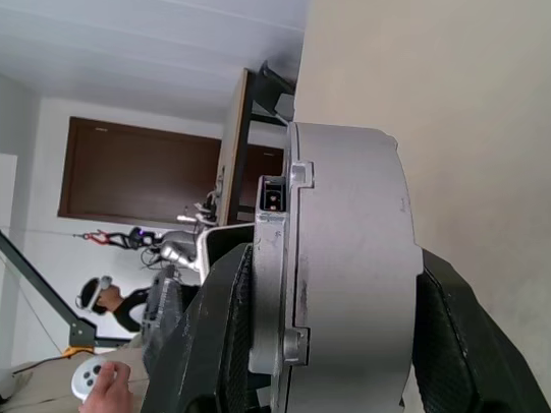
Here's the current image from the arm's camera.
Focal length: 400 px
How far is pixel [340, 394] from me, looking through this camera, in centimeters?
It's 8.0 centimeters away.
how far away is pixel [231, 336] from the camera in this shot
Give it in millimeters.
That's 70 millimeters.
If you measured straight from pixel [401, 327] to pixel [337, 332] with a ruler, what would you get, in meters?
Roughly 0.012 meters in a straight line.
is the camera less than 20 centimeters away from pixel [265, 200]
yes
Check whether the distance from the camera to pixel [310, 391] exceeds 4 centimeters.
yes
